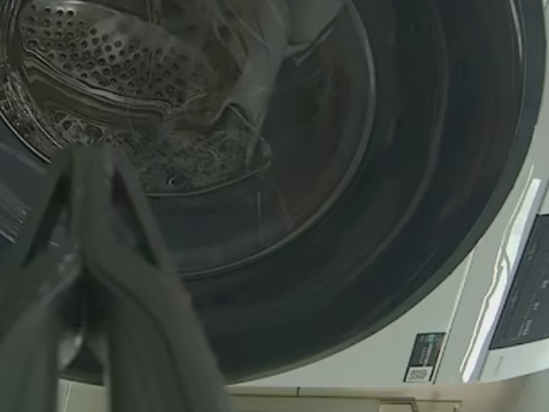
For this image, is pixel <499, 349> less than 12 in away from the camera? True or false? false
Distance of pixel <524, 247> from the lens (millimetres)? 589 mm or so.
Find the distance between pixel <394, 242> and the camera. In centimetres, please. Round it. Estimated at 50 cm.
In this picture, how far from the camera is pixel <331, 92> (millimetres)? Looks like 458 mm.
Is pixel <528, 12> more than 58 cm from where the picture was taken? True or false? false
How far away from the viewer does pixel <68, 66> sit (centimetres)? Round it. Around 47 cm.
